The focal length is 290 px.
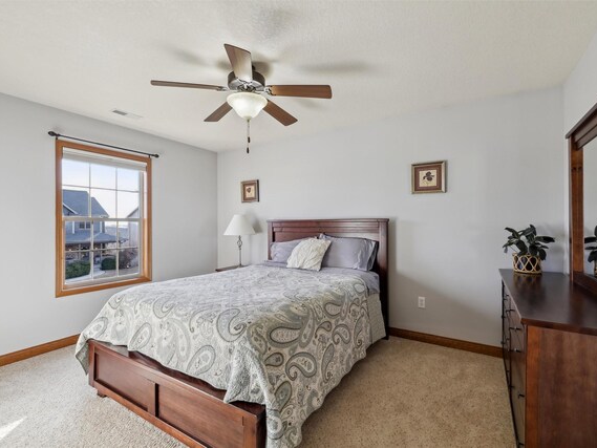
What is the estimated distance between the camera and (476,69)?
2.28m

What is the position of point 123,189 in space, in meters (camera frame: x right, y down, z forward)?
(-2.23, -0.44, 3.76)

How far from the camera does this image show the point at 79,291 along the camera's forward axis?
3243 mm

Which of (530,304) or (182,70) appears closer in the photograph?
(530,304)

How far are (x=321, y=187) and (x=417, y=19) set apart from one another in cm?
224

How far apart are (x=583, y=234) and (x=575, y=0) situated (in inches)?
52.3

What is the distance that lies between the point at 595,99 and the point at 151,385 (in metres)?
3.27

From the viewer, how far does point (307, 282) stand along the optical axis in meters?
2.52

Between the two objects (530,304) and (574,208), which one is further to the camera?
(574,208)

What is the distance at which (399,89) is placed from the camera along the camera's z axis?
2611 mm

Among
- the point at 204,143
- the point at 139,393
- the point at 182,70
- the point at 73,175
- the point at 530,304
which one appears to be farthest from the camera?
the point at 204,143

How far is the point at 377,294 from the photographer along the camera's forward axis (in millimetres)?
2977

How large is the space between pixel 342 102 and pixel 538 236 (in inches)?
82.5

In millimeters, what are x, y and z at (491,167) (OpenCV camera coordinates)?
(1838, -538, 2784)

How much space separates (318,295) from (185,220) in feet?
9.67

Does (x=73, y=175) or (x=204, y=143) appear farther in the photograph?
(x=204, y=143)

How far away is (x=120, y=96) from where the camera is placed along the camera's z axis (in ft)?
9.00

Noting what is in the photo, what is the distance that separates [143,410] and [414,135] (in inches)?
132

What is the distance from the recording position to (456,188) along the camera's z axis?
9.65ft

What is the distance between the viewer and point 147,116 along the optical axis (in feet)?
10.8

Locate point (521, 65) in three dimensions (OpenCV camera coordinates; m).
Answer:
(1.69, -1.19, 2.20)

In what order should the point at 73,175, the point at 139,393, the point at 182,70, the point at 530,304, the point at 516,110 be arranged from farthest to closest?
1. the point at 73,175
2. the point at 516,110
3. the point at 182,70
4. the point at 139,393
5. the point at 530,304

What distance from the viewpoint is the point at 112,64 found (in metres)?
2.21
